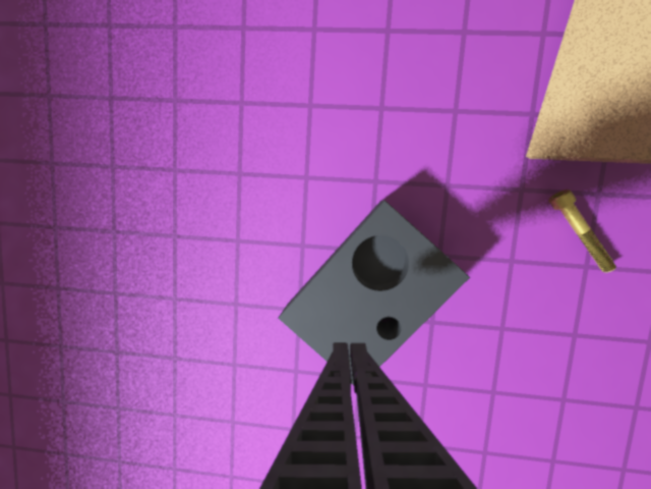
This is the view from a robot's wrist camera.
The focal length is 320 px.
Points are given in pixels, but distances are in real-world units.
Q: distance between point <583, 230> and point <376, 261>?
13 cm
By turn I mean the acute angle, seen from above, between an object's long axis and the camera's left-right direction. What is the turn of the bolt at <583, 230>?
54 degrees
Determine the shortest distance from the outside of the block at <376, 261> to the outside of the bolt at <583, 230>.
7 cm
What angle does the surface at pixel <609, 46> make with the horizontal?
47 degrees
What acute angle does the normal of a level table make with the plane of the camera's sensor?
81 degrees
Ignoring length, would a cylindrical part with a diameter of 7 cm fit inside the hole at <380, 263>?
No
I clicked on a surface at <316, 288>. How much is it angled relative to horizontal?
0 degrees
